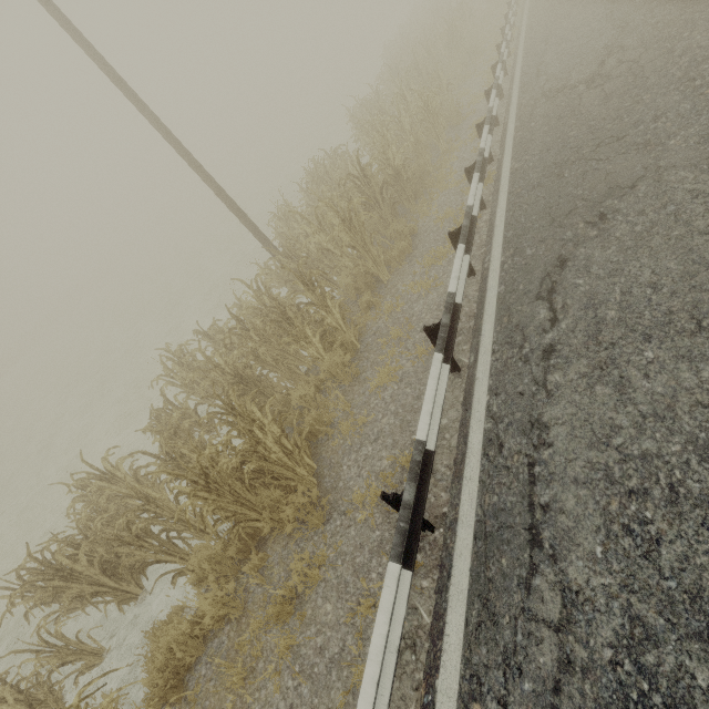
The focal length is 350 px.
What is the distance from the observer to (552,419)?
353 centimetres

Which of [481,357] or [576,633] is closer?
[576,633]

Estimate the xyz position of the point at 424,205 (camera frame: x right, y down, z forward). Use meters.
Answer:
(1.65, -3.49, 8.30)

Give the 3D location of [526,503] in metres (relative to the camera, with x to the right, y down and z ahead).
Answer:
(1.55, 1.34, 3.19)

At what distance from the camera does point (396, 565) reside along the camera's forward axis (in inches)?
106

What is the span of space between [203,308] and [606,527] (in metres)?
15.7

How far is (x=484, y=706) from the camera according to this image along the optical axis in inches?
99.6

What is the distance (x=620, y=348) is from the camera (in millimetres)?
3574

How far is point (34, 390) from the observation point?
88.7 ft

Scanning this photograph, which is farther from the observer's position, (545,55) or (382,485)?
(545,55)

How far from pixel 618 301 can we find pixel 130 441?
40.3 ft

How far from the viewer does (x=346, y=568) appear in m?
3.93

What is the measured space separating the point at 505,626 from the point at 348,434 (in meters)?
2.91

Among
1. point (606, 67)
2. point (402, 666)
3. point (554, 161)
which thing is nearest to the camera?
point (402, 666)

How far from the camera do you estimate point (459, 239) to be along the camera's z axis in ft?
16.5

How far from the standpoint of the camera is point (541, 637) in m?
2.58

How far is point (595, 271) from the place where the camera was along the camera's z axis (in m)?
4.36

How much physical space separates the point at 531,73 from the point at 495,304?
9.28m

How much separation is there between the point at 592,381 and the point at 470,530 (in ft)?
6.21

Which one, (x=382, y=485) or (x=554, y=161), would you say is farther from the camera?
(x=554, y=161)

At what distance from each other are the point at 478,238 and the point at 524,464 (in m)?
4.53

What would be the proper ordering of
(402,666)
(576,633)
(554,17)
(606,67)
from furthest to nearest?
(554,17)
(606,67)
(402,666)
(576,633)
